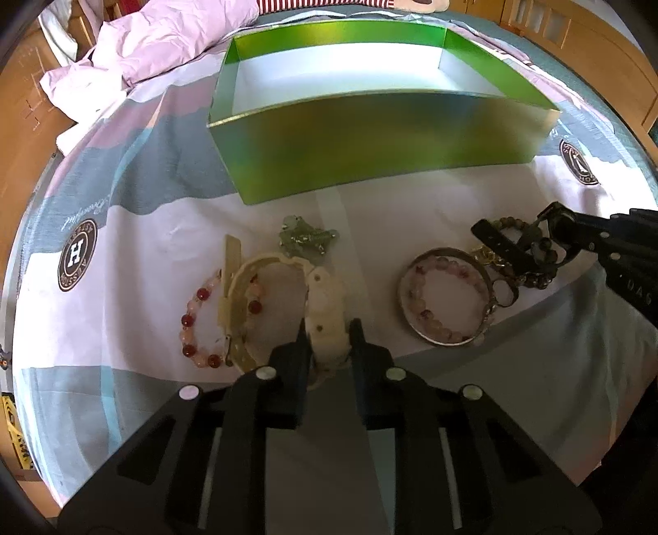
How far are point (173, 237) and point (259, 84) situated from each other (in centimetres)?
21.3

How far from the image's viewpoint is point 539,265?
0.387 feet

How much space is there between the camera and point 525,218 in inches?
6.12

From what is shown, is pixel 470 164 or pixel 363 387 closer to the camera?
pixel 363 387

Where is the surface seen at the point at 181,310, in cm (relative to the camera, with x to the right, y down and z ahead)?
(-9.1, 3.0, 13.6)

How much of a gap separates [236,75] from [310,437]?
0.296 metres

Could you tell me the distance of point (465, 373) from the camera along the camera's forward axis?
0.116 metres

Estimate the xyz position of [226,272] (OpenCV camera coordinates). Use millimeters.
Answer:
(-51, 5, 118)

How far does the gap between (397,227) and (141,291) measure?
0.586 ft

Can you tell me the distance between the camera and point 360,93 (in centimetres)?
10.6

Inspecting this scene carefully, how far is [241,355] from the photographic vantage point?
0.372 ft

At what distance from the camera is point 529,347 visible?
0.386 feet

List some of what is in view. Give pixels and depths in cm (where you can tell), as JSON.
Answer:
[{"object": "green stone trinket", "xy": [306, 238], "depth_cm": 14.0}, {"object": "pink duvet", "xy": [164, 41]}, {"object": "pink bead bracelet", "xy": [444, 288]}, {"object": "open green box", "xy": [370, 144], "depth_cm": 13.9}, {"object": "cream watch strap", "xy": [324, 309], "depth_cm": 10.1}]

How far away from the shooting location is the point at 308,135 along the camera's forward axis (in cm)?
12.4

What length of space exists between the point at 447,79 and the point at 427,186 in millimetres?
221

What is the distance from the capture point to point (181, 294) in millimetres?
140

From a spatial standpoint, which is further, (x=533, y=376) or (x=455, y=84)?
(x=455, y=84)

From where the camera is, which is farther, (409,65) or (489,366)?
(409,65)
